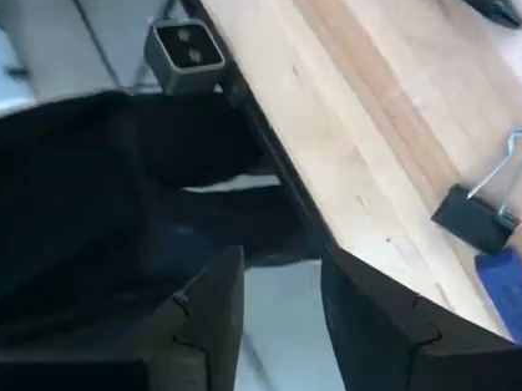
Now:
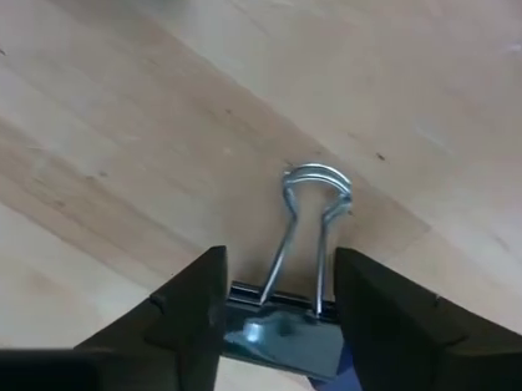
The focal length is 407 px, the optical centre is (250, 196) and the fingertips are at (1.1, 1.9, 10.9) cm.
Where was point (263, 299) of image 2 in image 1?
[468, 197]
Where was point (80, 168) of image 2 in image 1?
[414, 101]
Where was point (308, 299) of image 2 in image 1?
[494, 206]
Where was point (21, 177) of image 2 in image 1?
[381, 98]
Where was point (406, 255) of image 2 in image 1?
out of view
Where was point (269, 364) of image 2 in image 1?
[462, 238]
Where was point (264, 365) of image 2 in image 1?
[459, 238]
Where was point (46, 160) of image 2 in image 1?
[399, 93]
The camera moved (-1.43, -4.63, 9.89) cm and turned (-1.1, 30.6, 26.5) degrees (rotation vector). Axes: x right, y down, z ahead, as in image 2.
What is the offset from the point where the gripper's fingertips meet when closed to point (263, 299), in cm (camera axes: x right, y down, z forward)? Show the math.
Same point in image 1: (468, 197)
Lens distortion: small
With the camera's turn undone = (468, 197) rotated by (1.1, -30.6, -26.5) degrees = (219, 150)
Shift in y = 150 − 299 = -149 px
Pixels from centre = 150 − 196 = -46 px
Depth = (focal length × move down − pixels from centre × move ahead) ÷ shift = (407 × (-4.63) − (-46) × 9.89) ÷ (-149) = (-1884.41 − (-454.94)) ÷ (-149) = -1429.47 ÷ (-149) = 9.6 cm
Right of the camera = (x − centre x) × depth ÷ focal length = (263 − 250) × 9.6 ÷ 407 = 0.3 cm
Down from the camera = (y − centre y) × depth ÷ focal length = (299 − 196) × 9.6 ÷ 407 = 2.4 cm
From the fingertips = (right, down, depth) − fingertips = (0.3, 2.4, 9.6) − (1.1, 1.9, 10.9) = (-0.8, 0.5, -1.3) cm
Between the fingers? yes
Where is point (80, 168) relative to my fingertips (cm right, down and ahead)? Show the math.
Same point in image 1: (414, 101)
Lens distortion: small
With the camera's turn undone = (414, 101) rotated by (1.1, -30.6, -26.5) degrees = (136, 84)
Shift in y = 84 − 168 = -84 px
Pixels from centre = 84 − 196 = -112 px
Depth = (focal length × move down − pixels from centre × move ahead) ÷ shift = (407 × (-4.63) − (-112) × 9.89) ÷ (-84) = (-1884.41 − (-1107.68)) ÷ (-84) = -776.73 ÷ (-84) = 9.2 cm
Right of the camera = (x − centre x) × depth ÷ focal length = (80 − 250) × 9.2 ÷ 407 = -3.8 cm
Down from the camera = (y − centre y) × depth ÷ focal length = (168 − 196) × 9.2 ÷ 407 = -0.6 cm
From the fingertips = (right, down, depth) − fingertips = (-3.8, -0.6, 9.2) − (1.1, 1.9, 10.9) = (-4.9, -2.5, -1.7) cm
Between the fingers? no
